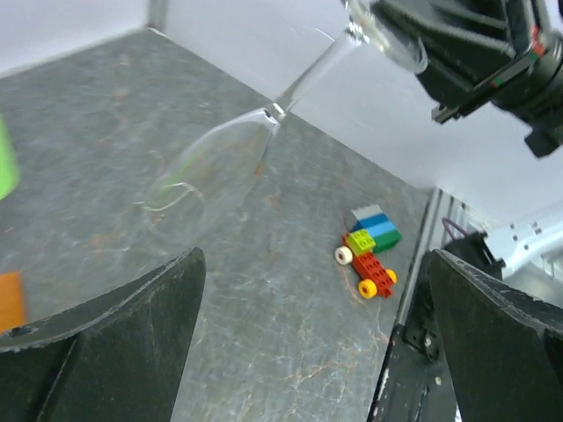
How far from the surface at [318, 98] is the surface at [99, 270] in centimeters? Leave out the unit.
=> 55.4
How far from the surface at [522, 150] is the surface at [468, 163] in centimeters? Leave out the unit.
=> 10.3
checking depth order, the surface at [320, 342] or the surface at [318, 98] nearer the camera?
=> surface at [320, 342]
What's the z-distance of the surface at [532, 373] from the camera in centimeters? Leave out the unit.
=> 7.2
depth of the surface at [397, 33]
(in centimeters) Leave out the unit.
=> 19.1
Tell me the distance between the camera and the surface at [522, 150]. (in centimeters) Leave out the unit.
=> 68.2
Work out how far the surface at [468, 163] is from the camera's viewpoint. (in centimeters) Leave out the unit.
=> 74.9
